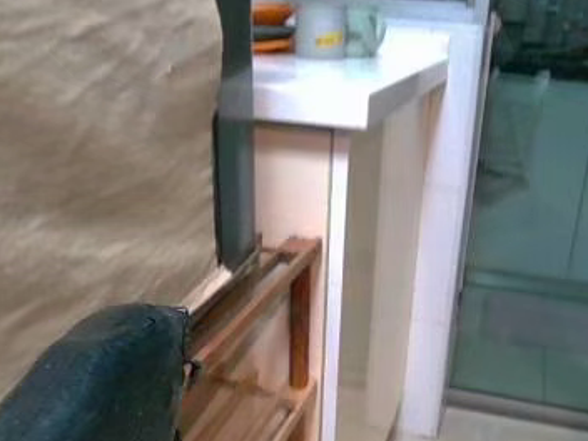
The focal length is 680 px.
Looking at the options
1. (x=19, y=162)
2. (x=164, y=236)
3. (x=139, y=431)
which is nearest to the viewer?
(x=139, y=431)

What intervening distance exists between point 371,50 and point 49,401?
3.501 ft

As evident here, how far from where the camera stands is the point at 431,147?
45.61 inches

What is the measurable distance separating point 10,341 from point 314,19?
77.6cm

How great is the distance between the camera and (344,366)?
84.4 centimetres

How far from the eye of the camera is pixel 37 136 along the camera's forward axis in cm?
34.3

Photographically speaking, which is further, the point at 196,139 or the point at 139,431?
the point at 196,139

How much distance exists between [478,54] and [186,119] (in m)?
0.768

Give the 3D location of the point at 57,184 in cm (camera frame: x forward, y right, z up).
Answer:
(35.8, -11.7, 1.8)

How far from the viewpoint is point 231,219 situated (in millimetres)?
574

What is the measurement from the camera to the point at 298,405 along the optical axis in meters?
0.783

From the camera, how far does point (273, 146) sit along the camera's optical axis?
0.738 meters

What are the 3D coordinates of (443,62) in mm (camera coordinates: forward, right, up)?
(1080, 242, 252)

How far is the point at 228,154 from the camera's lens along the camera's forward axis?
55.1 centimetres

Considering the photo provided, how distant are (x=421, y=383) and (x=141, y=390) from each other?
1253mm

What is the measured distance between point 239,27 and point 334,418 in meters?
0.504

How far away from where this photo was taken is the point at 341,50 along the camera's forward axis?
1.036 metres

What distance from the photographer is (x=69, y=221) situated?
371 millimetres

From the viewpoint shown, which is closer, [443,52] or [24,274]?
[24,274]

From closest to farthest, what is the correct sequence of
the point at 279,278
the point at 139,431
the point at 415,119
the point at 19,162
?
the point at 139,431 → the point at 19,162 → the point at 279,278 → the point at 415,119

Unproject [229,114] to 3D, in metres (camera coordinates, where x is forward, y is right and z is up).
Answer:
(0.544, -0.048, 0.082)

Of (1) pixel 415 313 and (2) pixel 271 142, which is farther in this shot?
(1) pixel 415 313

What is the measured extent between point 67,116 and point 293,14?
2.388 ft
